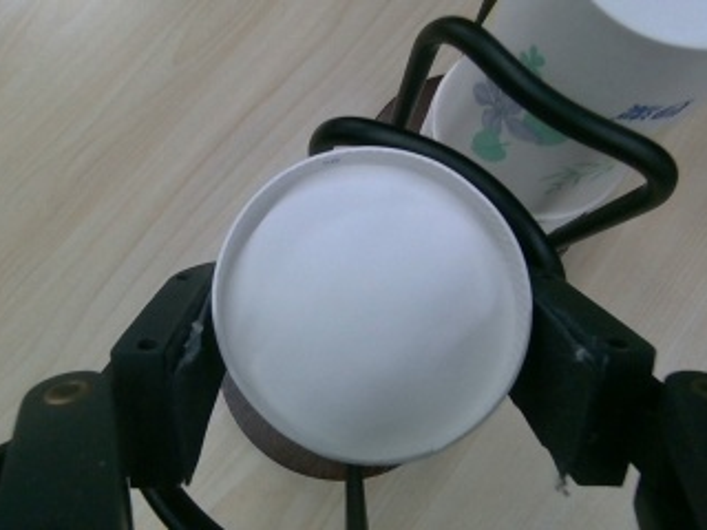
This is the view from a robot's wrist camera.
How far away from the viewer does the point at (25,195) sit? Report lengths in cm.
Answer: 22.6
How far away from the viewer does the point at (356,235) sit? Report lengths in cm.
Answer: 8.1
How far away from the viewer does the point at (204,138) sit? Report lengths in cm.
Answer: 23.8
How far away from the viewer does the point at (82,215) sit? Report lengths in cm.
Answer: 22.6
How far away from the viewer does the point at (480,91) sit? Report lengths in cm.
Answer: 14.1
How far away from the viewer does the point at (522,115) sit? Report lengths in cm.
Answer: 13.1
